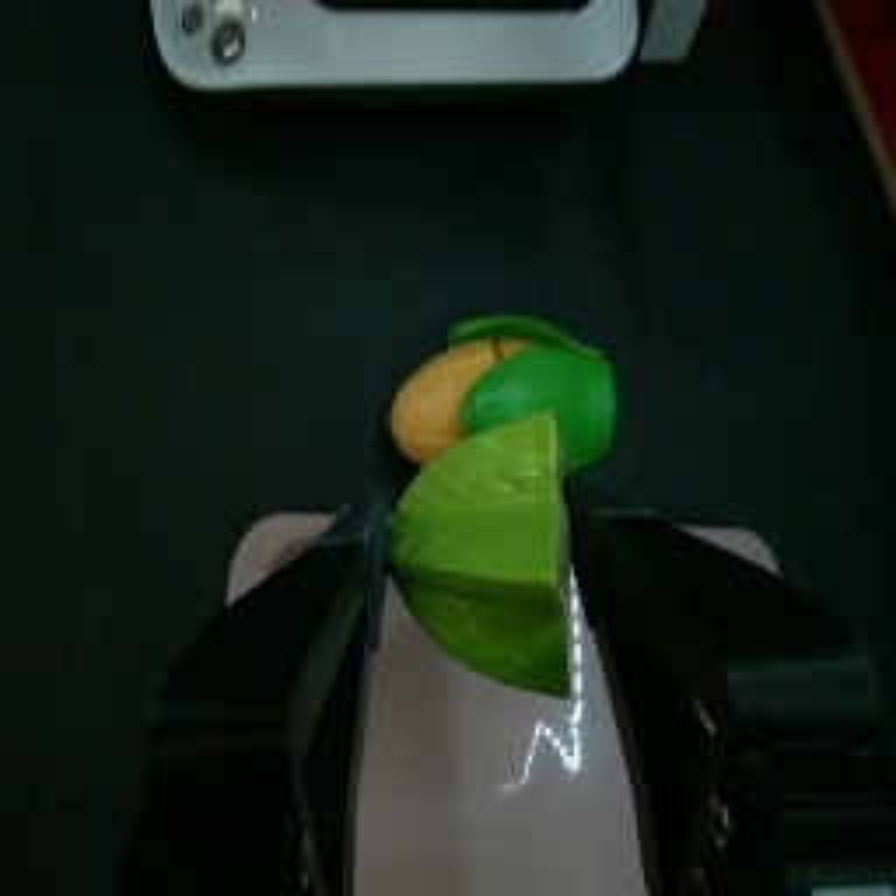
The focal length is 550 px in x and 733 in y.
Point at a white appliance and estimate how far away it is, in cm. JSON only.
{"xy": [404, 33], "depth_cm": 18.5}
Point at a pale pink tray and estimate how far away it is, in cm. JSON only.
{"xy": [530, 789], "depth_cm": 19.6}
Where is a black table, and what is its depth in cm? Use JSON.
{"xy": [211, 316], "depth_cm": 20.0}
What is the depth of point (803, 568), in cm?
22.5
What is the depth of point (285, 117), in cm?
21.3
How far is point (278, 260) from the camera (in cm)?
20.6
